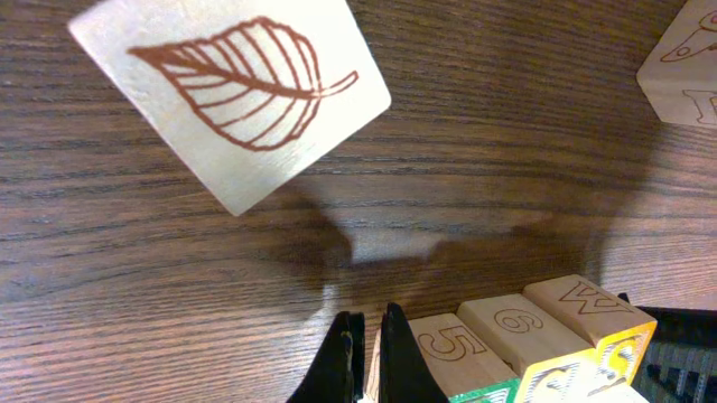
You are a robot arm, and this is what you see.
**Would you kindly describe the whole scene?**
Several pale wooden blocks with engraved or coloured markings rest on a dark, wood-grained surface. One at the upper left shows a brown leaf, while a row at the lower right carries characters such as a 5 and has coloured sides. Black gripper parts reach in from the bottom edge, and another block is partly visible at the upper right.

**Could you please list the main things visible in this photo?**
Carved wooden blocks, a dark wooden surface, black gripper parts

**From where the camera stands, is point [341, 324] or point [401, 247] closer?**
For point [341, 324] versus point [401, 247], closer to the camera is point [341, 324].

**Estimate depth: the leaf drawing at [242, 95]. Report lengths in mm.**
In this image, the depth of the leaf drawing at [242, 95] is roughly 49 mm.

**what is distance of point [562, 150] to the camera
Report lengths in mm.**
The distance from the camera to point [562, 150] is 122 mm.

